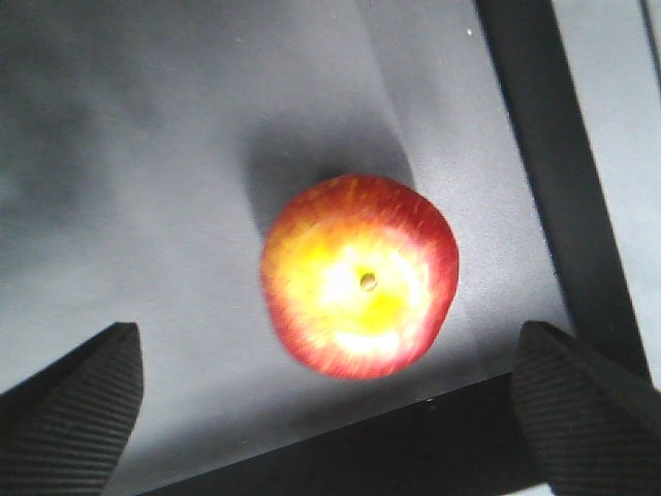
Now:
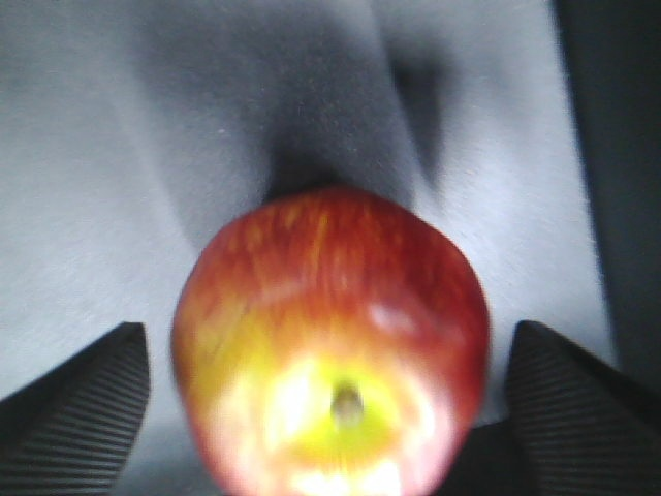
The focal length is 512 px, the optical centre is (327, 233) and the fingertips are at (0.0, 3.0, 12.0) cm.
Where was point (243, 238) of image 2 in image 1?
[306, 196]
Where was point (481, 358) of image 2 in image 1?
[451, 260]
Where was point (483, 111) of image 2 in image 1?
[456, 138]
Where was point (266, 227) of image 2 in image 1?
[320, 189]
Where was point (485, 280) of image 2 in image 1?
[467, 258]
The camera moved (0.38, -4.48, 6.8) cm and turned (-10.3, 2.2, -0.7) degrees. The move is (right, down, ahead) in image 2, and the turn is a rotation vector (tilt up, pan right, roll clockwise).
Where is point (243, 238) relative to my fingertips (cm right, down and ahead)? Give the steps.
In image 1: (306, 196)
Lens distortion: small
With the camera's turn undone = (306, 196) rotated by (10.3, -2.2, 0.7) degrees = (286, 101)
Parallax in y = 101 − 238 = -137 px
Pixels from centre = 101 − 233 = -132 px
Depth = (focal length × move down − pixels from centre × move ahead) ÷ parallax = (512 × (-4.48) − (-132) × 6.8) ÷ (-137) = (-2293.76 − (-897.6)) ÷ (-137) = -1396.16 ÷ (-137) = 10.2 cm
Right of the camera = (x − centre x) × depth ÷ focal length = (243 − 327) × 10.2 ÷ 512 = -1.7 cm
Down from the camera = (y − centre y) × depth ÷ focal length = (238 − 233) × 10.2 ÷ 512 = 0.1 cm
From the fingertips = (right, down, depth) − fingertips = (-1.7, 0.1, 10.2) − (0.0, 3.0, 12.0) = (-1.7, -2.9, -1.8) cm
Is that point where the fingertips would close? no
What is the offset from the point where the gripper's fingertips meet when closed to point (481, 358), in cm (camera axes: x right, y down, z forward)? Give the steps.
In image 1: (451, 260)
Lens distortion: small
With the camera's turn undone = (451, 260) rotated by (10.3, -2.2, 0.7) degrees = (431, 169)
Parallax in y = 169 − 358 = -189 px
Pixels from centre = 169 − 233 = -64 px
Depth = (focal length × move down − pixels from centre × move ahead) ÷ parallax = (512 × (-4.48) − (-64) × 6.8) ÷ (-189) = (-2293.76 − (-435.2)) ÷ (-189) = -1858.56 ÷ (-189) = 9.8 cm
Right of the camera = (x − centre x) × depth ÷ focal length = (481 − 327) × 9.8 ÷ 512 = 2.9 cm
Down from the camera = (y − centre y) × depth ÷ focal length = (358 − 233) × 9.8 ÷ 512 = 2.4 cm
From the fingertips = (right, down, depth) − fingertips = (2.9, 2.4, 9.8) − (0.0, 3.0, 12.0) = (2.9, -0.6, -2.2) cm
Is that point where the fingertips would close? maybe
